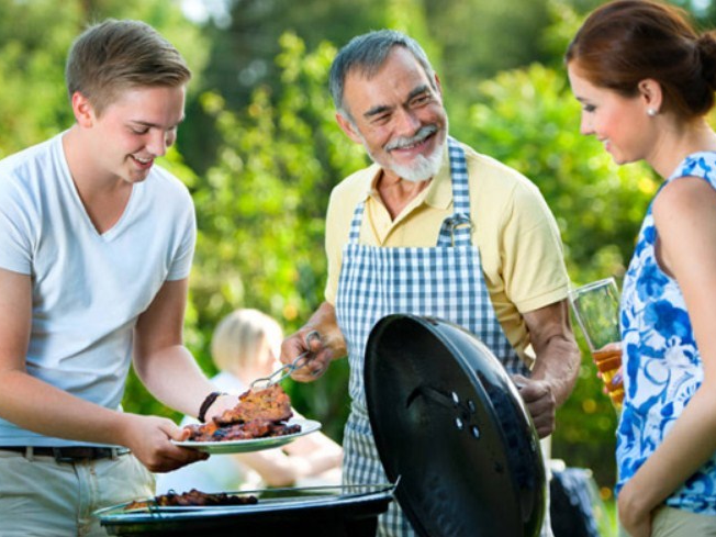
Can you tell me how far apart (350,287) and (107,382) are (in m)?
0.68

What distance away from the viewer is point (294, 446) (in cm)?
520

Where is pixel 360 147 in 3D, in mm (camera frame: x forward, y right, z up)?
(7152, 17, 738)

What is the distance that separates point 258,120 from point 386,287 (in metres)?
5.19

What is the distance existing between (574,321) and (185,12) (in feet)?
39.2

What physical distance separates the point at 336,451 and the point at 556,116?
327 cm

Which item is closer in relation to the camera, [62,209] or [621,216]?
[62,209]

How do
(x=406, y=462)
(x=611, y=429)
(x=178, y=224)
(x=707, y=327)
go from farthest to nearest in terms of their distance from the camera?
(x=611, y=429) > (x=178, y=224) > (x=406, y=462) > (x=707, y=327)

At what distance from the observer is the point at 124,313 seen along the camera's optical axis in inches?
114

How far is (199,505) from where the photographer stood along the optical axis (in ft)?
7.65

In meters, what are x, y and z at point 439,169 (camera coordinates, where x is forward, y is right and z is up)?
(3.04, 0.21, 0.26)

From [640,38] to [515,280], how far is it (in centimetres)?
86

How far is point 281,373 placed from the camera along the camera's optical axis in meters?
3.11

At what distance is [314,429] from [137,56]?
38.8 inches

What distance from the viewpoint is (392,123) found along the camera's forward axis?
3020 mm

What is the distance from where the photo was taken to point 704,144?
2147 millimetres

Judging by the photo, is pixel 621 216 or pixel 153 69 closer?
pixel 153 69

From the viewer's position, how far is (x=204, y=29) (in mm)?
15600

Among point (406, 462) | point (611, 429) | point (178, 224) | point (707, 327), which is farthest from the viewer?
point (611, 429)

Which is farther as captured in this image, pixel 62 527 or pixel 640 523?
pixel 62 527

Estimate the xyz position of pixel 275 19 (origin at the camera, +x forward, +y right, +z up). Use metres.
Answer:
(15.74, -1.12, 3.35)

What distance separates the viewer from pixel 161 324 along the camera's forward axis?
10.3 feet

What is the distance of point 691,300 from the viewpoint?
1.97 meters
